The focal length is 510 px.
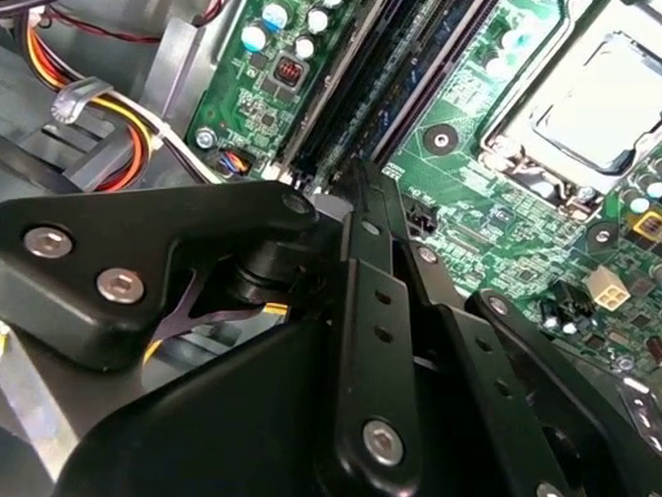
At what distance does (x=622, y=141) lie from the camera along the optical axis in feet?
0.557

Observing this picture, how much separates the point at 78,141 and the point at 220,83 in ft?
0.216

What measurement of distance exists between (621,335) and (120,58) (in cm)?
23.4

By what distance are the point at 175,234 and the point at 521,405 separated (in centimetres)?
6.6

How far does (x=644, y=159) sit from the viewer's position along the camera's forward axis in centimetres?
17.4

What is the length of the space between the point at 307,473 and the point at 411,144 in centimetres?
13.8

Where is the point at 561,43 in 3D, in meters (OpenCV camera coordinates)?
(0.072, -0.064, 0.156)

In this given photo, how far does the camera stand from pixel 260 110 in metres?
0.180

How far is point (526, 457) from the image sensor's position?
2.97 inches

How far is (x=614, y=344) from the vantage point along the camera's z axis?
0.227 metres

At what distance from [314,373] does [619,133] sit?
14.3 centimetres

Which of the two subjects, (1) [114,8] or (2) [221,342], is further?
(2) [221,342]

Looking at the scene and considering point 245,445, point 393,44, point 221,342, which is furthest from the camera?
point 221,342

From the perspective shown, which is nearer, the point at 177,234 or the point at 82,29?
the point at 177,234

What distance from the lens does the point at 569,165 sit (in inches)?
6.95

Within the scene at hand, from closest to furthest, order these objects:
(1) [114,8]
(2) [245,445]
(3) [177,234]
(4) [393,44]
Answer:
(2) [245,445]
(3) [177,234]
(4) [393,44]
(1) [114,8]

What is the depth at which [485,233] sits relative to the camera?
0.201 meters

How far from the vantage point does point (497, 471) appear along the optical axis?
0.073m

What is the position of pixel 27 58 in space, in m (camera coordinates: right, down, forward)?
(-0.087, -0.055, 0.143)

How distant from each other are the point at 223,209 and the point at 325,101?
70 mm

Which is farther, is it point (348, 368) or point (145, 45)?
point (145, 45)

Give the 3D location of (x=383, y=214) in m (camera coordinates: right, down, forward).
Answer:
(0.014, -0.009, 0.140)

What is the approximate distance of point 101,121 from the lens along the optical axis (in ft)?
0.609
